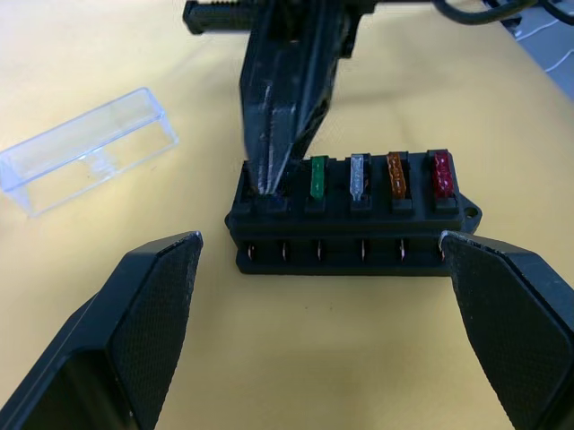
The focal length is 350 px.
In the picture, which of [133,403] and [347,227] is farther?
[347,227]

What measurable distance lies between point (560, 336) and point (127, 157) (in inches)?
8.84

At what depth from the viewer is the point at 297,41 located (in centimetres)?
11.9

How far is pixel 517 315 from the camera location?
6.8 cm

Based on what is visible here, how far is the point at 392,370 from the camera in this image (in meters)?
0.12

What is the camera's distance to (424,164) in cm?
14.7

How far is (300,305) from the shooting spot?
0.15 m

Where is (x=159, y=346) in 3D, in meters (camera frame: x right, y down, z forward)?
(-0.026, 0.027, 0.072)

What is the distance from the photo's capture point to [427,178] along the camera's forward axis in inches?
5.63

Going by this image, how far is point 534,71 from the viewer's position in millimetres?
213

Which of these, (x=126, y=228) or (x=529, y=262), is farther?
(x=126, y=228)

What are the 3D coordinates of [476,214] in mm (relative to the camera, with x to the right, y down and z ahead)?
(86, 0, 158)

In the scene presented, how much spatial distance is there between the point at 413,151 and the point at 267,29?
0.10 m

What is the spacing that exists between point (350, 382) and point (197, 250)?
73 millimetres

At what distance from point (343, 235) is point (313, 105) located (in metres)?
0.05

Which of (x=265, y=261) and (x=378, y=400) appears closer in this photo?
(x=378, y=400)

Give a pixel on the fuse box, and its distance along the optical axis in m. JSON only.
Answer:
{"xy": [349, 224], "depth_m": 0.136}

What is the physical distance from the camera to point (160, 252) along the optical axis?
78mm
